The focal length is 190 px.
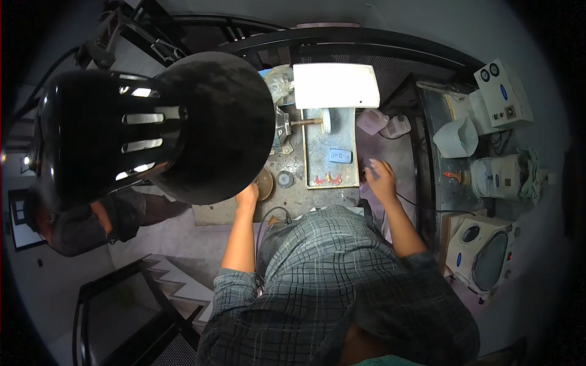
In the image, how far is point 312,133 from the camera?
26.53 inches

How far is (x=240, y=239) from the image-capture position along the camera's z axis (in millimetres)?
473

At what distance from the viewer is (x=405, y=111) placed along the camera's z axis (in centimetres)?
114.8

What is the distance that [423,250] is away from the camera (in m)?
0.387

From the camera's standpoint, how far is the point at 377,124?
1134mm

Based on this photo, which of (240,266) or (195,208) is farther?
(195,208)

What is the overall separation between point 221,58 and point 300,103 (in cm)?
26.6

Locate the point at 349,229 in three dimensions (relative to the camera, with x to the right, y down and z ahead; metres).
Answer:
(0.127, 0.078, 0.382)

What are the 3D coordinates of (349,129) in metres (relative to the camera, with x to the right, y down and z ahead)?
(0.227, -0.241, 0.657)

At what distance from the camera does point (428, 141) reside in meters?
0.650

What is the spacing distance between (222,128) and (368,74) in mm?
387

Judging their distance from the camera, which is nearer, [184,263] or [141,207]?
[141,207]

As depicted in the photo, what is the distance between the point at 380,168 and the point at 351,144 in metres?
0.183

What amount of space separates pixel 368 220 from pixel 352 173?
24.8 cm

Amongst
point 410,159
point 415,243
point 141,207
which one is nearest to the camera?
point 415,243

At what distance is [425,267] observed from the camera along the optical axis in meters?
0.350

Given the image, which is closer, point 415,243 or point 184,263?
point 415,243

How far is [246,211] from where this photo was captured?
20.21 inches

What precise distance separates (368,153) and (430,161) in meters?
0.836

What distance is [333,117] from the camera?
2.147 ft

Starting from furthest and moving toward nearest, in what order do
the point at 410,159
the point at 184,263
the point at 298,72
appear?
the point at 184,263 → the point at 410,159 → the point at 298,72

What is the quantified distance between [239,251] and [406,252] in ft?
1.445

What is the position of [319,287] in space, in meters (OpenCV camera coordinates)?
(0.048, 0.150, 0.269)
